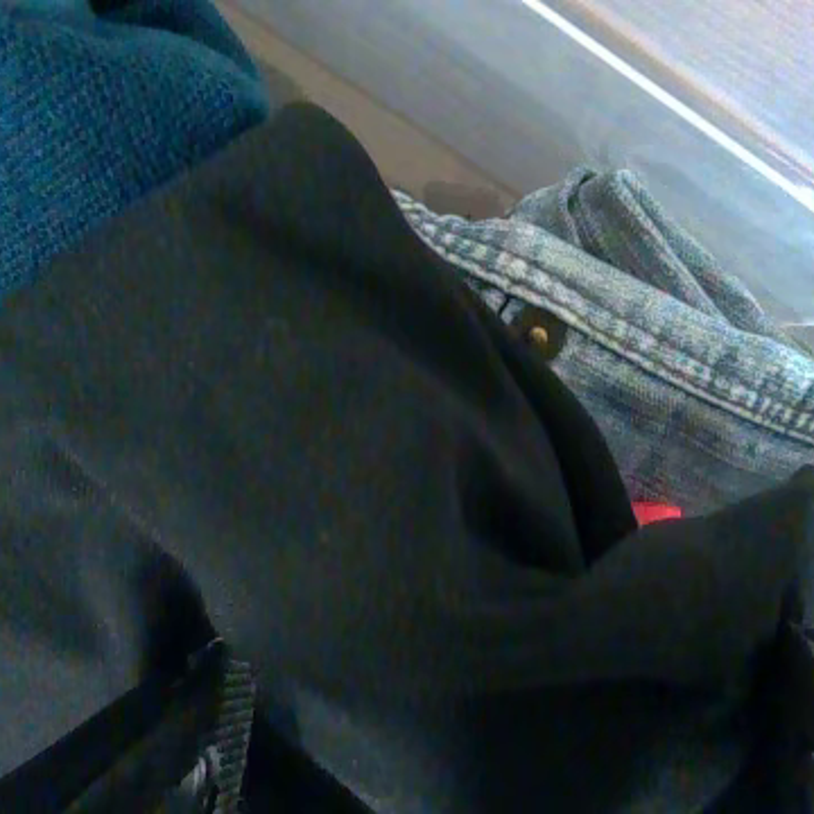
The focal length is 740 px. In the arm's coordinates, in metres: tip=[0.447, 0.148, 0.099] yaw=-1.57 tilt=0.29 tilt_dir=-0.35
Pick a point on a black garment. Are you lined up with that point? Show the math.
Black garment: at (243, 448)
Going straight down, the gripper lands at: (478, 673)
Gap right in the image ≈ -0.029 m
Gap up in the image ≈ 0.030 m
Image right, in the arm's axes = (cos(yaw), sin(yaw)) = (cos(-1.57), sin(-1.57)) = (0.001, -1.000)
Image up, in the arm's axes = (-sin(yaw), cos(yaw)) = (1.000, 0.001)
Move = gap right × image right + gap up × image up = -0.029 × (0.001, -1.000) + 0.030 × (1.000, 0.001) = (0.030, 0.029) m
Goal = tip + move = (0.447, 0.148) + (0.030, 0.029) = (0.477, 0.177) m
Distance to move = √(0.030² + 0.029²) = 0.042 m
Lined up (within 0.02 m)? 0.042 ≥ 0.02, so no
